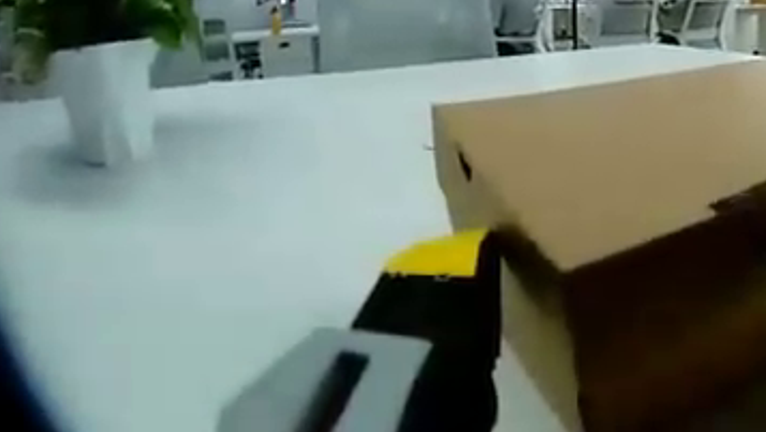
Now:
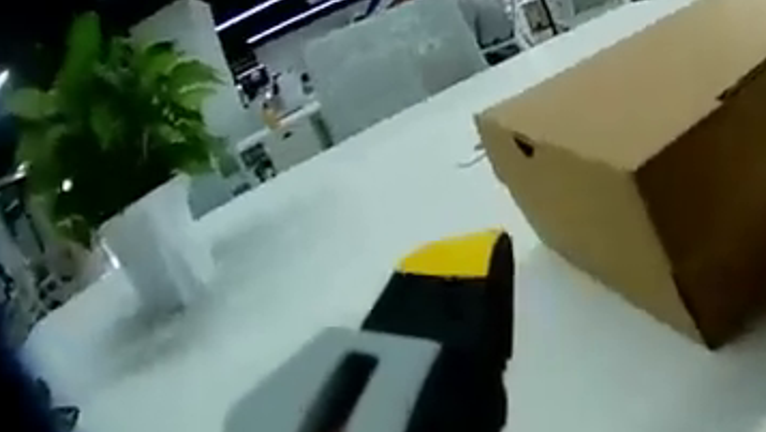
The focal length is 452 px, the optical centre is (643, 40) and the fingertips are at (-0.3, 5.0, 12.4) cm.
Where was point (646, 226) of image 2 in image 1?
[564, 333]
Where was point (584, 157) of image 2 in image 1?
[517, 220]
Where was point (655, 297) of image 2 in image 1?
[556, 387]
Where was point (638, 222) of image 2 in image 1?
[563, 321]
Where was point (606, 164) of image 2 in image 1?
[537, 247]
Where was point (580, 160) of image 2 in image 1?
[512, 219]
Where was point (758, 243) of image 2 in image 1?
[710, 383]
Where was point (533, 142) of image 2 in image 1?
[473, 167]
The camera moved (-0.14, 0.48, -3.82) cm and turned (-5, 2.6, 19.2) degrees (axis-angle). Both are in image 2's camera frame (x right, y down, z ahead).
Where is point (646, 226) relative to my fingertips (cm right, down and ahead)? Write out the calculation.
Match in image 1: (564, 333)
Lens distortion: too large to triangulate
Depth ~ 13.5 cm
Right of the camera ~ 0.1 cm
Down from the camera ~ 5.9 cm
From the fingertips = (right, down, depth) - fingertips = (0.1, 5.9, 13.5) - (-0.3, 5.0, 12.4) = (0.4, 0.9, 1.1) cm
Would closing now pinch that exact spot? maybe
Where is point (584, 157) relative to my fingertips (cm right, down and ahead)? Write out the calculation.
Match in image 1: (517, 220)
Lens distortion: too large to triangulate
Depth ~ 14.7 cm
Right of the camera = (x - centre x) * depth / focal length = (584 - 643) * 14.7 / 452 = -1.9 cm
Down from the camera = (y - centre y) * depth / focal length = (157 - 40) * 14.7 / 452 = 3.8 cm
From the fingertips = (right, down, depth) - fingertips = (-1.9, 3.8, 14.7) - (-0.3, 5.0, 12.4) = (-1.6, -1.2, 2.3) cm
Would closing now pinch that exact spot? no
